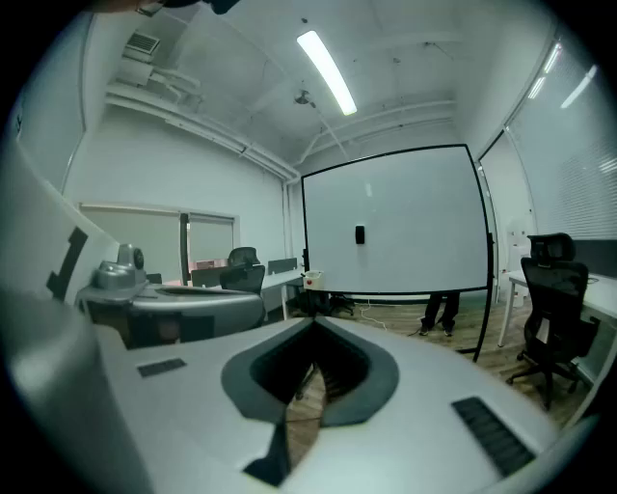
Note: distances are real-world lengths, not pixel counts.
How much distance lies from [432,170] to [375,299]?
103.25 inches

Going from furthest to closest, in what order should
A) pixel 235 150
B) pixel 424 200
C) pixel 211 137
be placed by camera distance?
pixel 235 150 > pixel 211 137 > pixel 424 200

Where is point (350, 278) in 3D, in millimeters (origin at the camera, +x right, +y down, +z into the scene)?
(257, 213, 918)

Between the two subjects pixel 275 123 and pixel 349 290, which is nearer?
pixel 349 290

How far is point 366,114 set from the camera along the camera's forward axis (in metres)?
2.09

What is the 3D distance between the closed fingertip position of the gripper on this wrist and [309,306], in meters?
1.12

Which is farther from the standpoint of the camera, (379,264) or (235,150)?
(235,150)

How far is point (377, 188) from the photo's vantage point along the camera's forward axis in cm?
83.3

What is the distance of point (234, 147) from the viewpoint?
1847 millimetres

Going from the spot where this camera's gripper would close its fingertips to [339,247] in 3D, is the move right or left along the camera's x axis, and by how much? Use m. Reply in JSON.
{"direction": "right", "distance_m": 0.198}

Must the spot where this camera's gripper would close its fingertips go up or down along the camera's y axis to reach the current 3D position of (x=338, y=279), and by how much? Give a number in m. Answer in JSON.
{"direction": "down", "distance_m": 0.173}

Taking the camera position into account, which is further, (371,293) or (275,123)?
(275,123)

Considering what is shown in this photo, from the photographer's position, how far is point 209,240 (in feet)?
6.34

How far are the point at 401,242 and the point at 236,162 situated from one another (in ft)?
9.02

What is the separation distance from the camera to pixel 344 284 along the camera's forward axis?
93.5cm

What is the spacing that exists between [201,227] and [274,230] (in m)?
1.40

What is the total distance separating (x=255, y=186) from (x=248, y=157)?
56.8 cm

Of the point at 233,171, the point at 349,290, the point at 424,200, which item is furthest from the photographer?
the point at 233,171

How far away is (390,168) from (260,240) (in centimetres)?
238.4

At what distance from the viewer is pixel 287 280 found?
2183mm

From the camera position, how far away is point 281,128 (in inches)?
95.35

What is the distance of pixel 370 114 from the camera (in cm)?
205.2

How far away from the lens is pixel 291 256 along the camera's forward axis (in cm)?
322.3

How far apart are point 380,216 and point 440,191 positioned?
1.304 feet

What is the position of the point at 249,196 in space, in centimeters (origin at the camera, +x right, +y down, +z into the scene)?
(-111.9, -89.3, 245.1)

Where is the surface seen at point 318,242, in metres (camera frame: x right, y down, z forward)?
(0.054, -0.021, 1.027)

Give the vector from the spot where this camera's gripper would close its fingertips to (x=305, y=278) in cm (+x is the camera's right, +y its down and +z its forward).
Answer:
(-3.2, 16.5, 84.8)
